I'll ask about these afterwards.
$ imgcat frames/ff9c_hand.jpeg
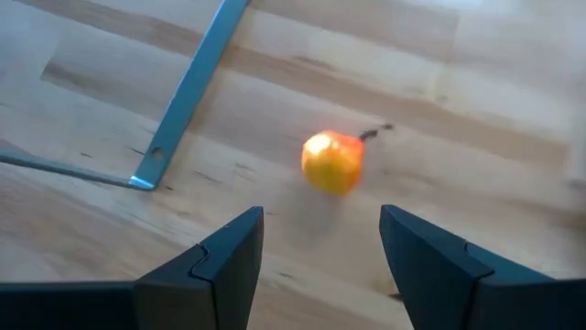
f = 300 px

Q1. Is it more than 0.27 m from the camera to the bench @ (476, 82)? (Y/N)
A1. N

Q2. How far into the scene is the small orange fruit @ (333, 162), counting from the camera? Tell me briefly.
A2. Approximately 0.13 m.

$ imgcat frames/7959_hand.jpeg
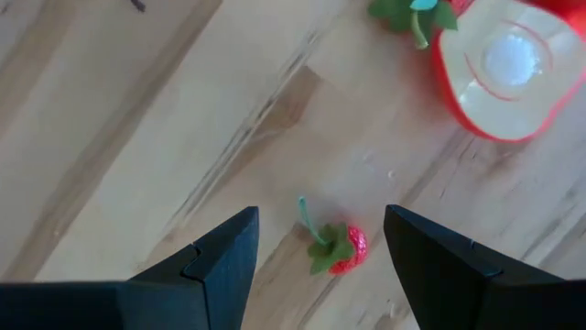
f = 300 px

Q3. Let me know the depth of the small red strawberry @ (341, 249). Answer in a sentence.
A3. I'd say 0.14 m.

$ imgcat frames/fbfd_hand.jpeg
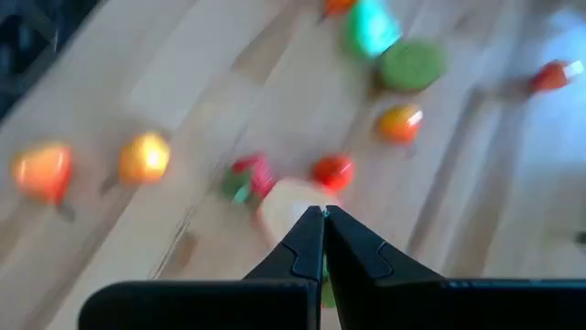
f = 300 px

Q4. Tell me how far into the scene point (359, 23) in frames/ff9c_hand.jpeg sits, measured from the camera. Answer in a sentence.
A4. Its depth is about 0.17 m.

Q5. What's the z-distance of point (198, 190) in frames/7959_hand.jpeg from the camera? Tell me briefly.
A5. 0.14 m, roughly.

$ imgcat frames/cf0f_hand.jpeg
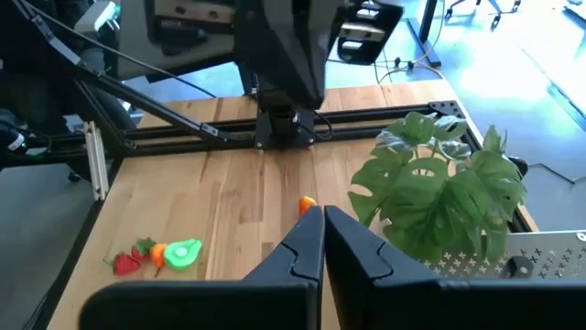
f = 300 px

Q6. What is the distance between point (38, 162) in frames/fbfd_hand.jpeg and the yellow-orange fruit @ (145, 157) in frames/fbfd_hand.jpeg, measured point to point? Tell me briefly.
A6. Just about 0.06 m.

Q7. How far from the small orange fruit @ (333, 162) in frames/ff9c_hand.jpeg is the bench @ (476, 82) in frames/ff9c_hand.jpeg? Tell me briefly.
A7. About 0.10 m.

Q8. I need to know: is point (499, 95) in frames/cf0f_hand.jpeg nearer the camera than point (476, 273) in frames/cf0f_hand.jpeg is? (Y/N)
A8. N

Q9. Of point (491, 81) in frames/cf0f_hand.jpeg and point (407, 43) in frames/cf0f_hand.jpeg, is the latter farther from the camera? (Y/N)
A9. Y

